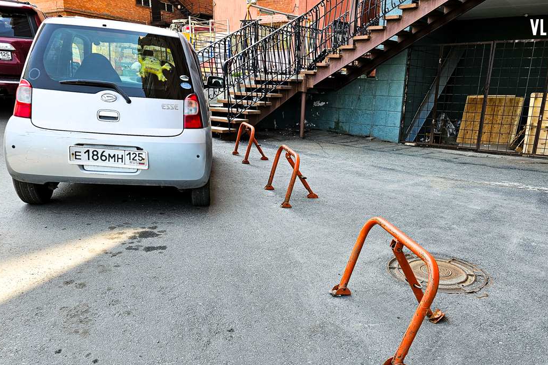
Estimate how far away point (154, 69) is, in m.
3.789
